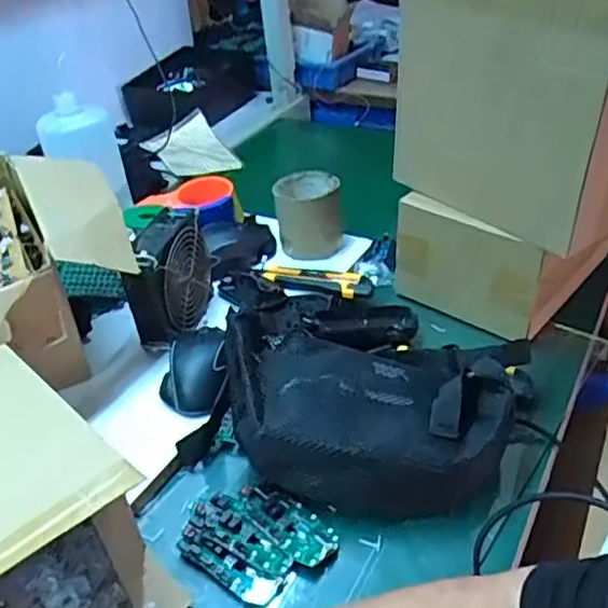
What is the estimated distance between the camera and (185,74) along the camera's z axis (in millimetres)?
1487

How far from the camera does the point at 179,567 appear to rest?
1.674 feet

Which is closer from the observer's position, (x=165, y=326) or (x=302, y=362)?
(x=302, y=362)

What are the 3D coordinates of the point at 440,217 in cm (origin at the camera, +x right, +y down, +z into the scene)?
(14.2, -9.0, 67.9)

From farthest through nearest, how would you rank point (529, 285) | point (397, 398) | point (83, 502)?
point (529, 285) → point (397, 398) → point (83, 502)

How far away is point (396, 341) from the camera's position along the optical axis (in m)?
0.683

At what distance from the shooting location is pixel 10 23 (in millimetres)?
1195

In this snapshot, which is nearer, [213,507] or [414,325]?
[213,507]

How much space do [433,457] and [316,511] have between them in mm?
109

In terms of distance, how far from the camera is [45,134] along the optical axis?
2.838 ft

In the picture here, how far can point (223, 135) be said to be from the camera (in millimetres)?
1591

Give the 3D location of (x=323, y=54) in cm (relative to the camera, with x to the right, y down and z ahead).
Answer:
(4.4, -55.1, 144.0)

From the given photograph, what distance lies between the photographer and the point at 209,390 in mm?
625

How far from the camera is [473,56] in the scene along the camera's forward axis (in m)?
0.569

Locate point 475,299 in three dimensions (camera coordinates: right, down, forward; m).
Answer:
(0.186, -0.005, 0.705)

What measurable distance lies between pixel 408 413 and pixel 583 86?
1.020ft

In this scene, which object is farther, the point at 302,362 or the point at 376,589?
the point at 302,362

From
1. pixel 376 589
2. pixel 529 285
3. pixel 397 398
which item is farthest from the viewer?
pixel 529 285

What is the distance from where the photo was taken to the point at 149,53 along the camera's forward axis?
1215 millimetres

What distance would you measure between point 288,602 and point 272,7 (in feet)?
3.872

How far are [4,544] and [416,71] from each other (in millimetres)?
584

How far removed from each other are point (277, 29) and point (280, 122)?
0.625ft

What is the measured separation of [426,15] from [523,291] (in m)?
0.285
